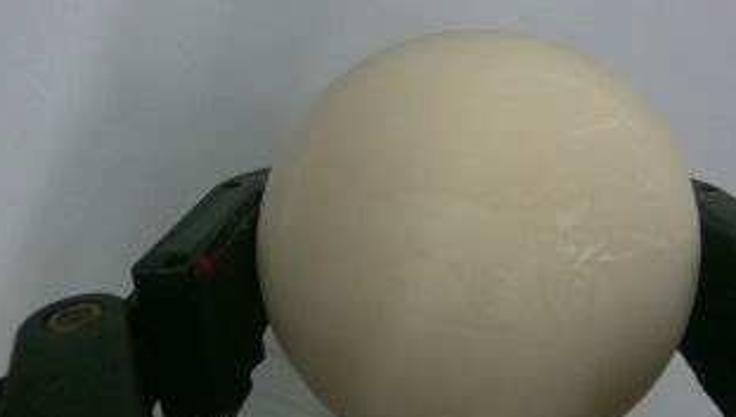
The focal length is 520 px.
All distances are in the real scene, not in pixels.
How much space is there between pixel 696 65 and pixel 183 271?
0.148m

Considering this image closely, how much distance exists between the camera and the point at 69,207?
0.160 meters

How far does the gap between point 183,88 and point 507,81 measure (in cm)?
11.5

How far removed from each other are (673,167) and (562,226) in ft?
0.067

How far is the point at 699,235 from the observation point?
72 millimetres

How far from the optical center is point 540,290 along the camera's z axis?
0.067 meters

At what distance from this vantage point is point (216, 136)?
6.10 inches

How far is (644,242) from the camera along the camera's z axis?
68 millimetres

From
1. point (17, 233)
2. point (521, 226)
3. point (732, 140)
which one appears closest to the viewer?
point (521, 226)

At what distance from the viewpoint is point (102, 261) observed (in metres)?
0.160

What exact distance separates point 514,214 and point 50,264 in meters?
0.149

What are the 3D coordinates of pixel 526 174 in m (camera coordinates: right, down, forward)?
(0.021, -0.005, 0.067)

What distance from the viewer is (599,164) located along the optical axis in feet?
0.220

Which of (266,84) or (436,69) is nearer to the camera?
(436,69)

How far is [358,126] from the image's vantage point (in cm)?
7.2

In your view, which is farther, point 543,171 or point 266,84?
point 266,84

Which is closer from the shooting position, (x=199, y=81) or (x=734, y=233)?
(x=734, y=233)

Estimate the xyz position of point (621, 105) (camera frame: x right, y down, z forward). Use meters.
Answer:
(0.036, -0.015, 0.069)

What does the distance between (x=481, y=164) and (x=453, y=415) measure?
0.115ft

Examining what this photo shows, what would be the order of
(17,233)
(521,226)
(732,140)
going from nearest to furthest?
(521,226) → (732,140) → (17,233)

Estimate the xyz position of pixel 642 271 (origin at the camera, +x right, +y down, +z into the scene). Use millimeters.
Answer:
(38, 9, 68)

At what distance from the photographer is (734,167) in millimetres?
140

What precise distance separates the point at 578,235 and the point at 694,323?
3.1 cm
